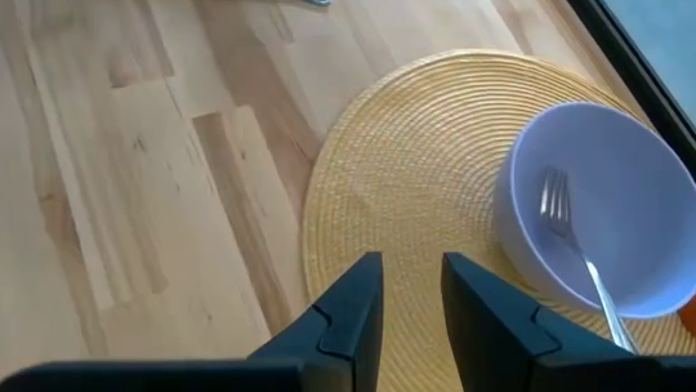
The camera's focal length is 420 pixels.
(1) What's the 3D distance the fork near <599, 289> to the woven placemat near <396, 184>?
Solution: 154 mm
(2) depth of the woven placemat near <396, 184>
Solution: 321 mm
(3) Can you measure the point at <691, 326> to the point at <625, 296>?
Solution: 103 mm
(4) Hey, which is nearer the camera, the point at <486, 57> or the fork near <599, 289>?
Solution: the fork near <599, 289>
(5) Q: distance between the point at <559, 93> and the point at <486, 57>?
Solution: 78 mm
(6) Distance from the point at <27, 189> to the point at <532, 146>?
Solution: 331 mm
